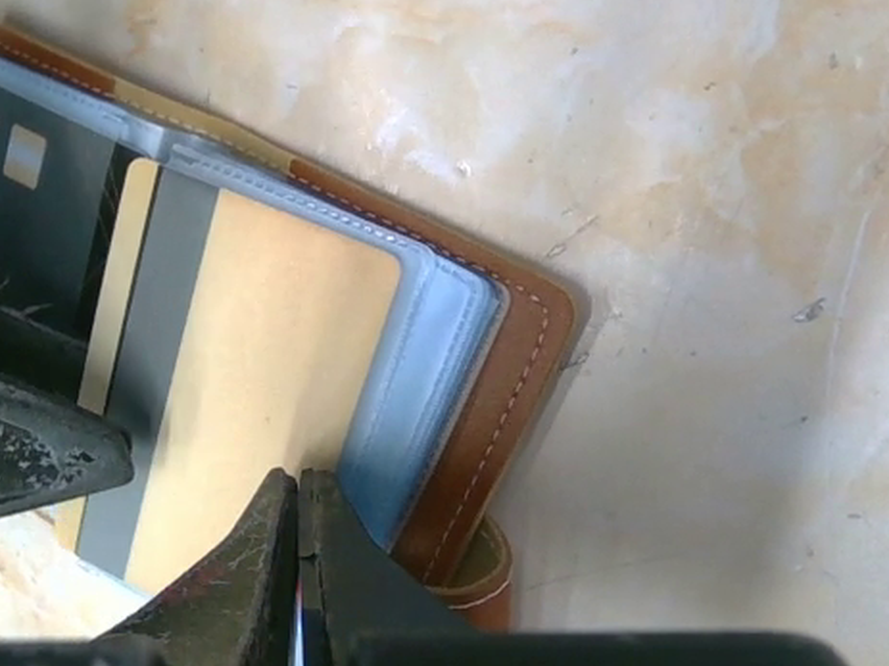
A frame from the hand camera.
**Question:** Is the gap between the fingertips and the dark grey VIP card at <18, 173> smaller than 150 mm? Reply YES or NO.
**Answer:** YES

